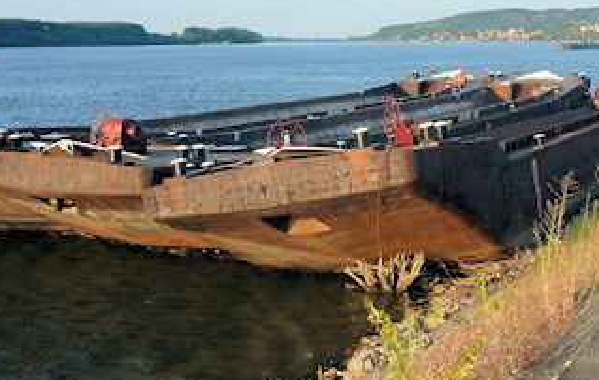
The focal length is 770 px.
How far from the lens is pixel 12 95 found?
73.4m

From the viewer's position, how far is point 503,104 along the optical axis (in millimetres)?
22620

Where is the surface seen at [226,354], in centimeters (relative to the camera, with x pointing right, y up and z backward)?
(-101, -230, -1073)

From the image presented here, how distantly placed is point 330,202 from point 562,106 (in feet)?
49.2

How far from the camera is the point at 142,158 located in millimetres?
13033

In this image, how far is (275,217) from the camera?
11865mm

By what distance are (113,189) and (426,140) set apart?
492cm

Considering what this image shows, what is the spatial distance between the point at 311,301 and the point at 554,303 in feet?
20.9

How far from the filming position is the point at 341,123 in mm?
19608

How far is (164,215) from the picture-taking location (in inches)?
467

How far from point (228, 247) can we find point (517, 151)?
5698mm

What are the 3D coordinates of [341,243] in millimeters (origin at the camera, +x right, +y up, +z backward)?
(675, -851, -12103)

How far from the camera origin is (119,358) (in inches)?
424

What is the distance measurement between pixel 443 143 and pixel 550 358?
19.1 feet

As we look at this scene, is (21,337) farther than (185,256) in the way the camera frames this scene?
No

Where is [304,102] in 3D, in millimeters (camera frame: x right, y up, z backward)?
(150, 2620, -22935)

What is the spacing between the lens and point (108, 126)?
13.7m

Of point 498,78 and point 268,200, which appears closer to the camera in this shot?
point 268,200

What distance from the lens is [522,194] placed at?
43.6ft

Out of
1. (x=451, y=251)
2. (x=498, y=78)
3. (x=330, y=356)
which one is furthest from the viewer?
(x=498, y=78)

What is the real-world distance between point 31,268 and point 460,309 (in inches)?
344

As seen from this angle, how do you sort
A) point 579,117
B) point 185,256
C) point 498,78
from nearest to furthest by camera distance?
point 185,256 → point 579,117 → point 498,78

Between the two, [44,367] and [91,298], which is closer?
[44,367]
